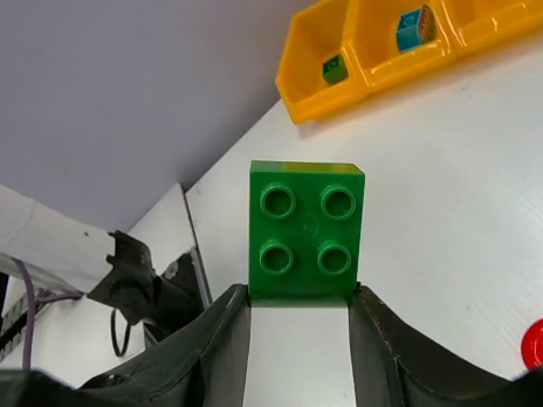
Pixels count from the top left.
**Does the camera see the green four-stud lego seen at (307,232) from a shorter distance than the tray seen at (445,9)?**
yes

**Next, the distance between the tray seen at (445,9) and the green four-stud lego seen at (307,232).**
46.4 centimeters or so.

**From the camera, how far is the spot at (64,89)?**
Maybe 72.7 centimeters.

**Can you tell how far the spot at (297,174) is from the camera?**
Roughly 12.6 centimeters from the viewpoint.

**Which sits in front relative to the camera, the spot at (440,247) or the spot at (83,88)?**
The spot at (440,247) is closer.

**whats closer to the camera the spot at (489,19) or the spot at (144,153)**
The spot at (489,19) is the nearer one.

